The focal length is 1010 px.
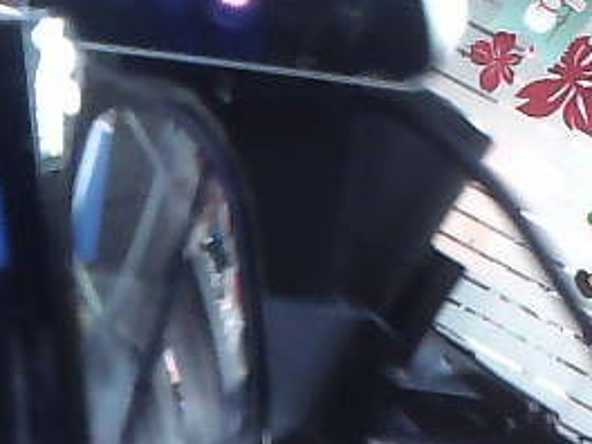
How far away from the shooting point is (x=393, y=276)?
270 millimetres

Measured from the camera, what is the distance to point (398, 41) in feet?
0.55

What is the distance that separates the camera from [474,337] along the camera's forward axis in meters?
2.08

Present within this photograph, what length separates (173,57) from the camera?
7.10 inches

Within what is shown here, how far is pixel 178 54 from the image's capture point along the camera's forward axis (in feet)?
0.59

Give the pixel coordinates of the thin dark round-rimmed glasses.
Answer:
[84, 398]

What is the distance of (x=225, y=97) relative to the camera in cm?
19.5

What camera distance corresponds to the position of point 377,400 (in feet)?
0.60

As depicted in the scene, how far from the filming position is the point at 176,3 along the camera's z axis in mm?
174
